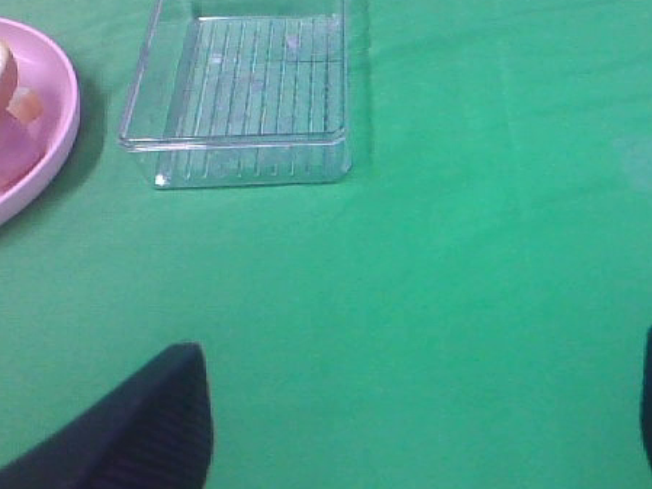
**Question:** Tell me if the plate at pixel (51, 148) is further right than the fingers. Return a boolean.
**Answer:** false

**Question:** Suppose you drive the end effector forward by 0.7 m. Would you still come up short of the plate at pixel (51, 148)? Return a boolean.
**Answer:** false

